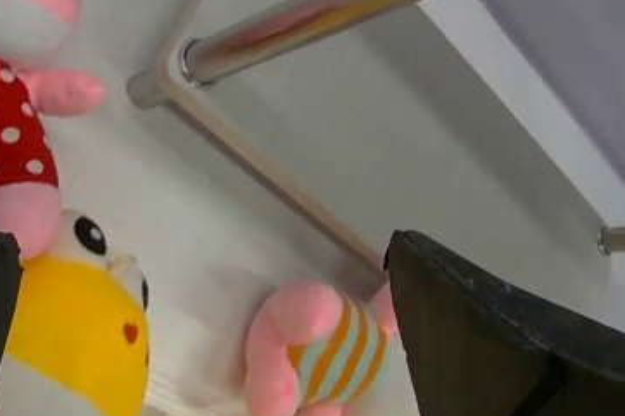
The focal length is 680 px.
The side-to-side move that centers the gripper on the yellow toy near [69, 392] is 0.07 meters left.
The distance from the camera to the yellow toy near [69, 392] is 0.30 meters.
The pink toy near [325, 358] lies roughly 0.30 meters from the fingertips.
